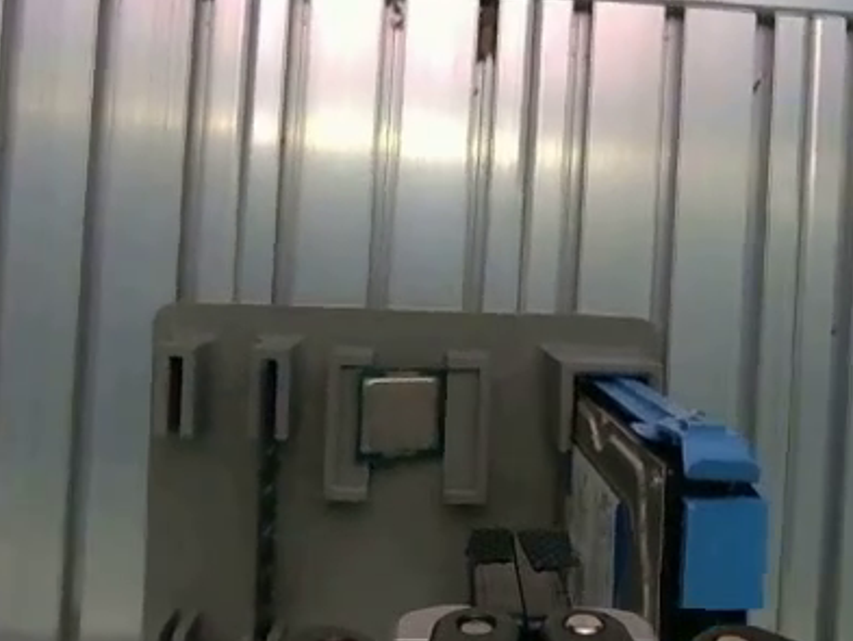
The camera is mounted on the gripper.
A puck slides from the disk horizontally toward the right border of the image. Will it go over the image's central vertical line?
no
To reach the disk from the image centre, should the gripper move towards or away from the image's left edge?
away from
